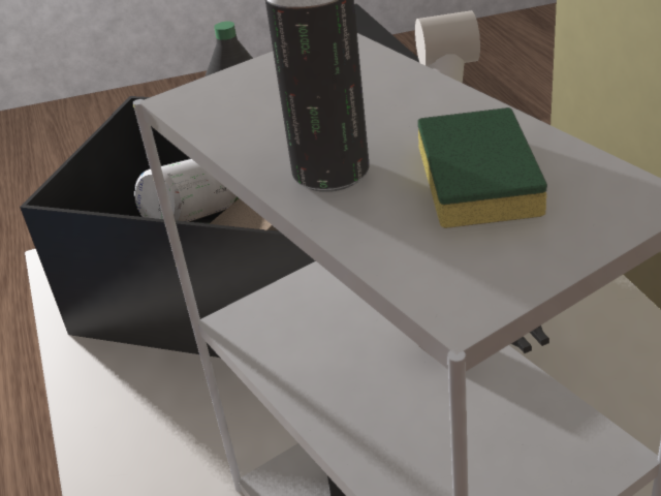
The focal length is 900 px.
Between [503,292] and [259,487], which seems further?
[259,487]

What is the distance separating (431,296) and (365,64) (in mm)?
303

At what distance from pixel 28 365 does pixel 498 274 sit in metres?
2.143

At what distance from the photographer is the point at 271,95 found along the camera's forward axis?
71.6cm

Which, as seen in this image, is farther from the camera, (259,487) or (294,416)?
(259,487)

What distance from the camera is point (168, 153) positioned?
1406mm

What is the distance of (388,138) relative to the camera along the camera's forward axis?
0.642m

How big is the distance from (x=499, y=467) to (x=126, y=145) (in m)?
0.862

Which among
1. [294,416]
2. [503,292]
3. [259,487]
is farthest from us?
[259,487]

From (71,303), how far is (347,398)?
23.25 inches

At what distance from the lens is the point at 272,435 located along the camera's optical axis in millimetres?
1085

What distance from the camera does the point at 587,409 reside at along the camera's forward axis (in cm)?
73.3

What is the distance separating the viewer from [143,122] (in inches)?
29.04

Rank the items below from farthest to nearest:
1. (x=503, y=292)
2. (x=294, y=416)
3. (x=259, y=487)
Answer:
(x=259, y=487), (x=294, y=416), (x=503, y=292)

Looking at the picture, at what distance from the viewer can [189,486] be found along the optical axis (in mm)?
1037

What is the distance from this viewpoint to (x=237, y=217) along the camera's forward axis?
1263 millimetres

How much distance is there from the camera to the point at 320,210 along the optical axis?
57.9cm

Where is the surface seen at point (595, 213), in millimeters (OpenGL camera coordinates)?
(161, 21, -545)

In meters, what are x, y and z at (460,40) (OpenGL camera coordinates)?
(0.164, 0.262, -1.136)

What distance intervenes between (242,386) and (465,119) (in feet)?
2.117

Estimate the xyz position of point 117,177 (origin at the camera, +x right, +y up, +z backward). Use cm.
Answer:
(-31.9, 10.6, -134.6)

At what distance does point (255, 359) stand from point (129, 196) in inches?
25.11
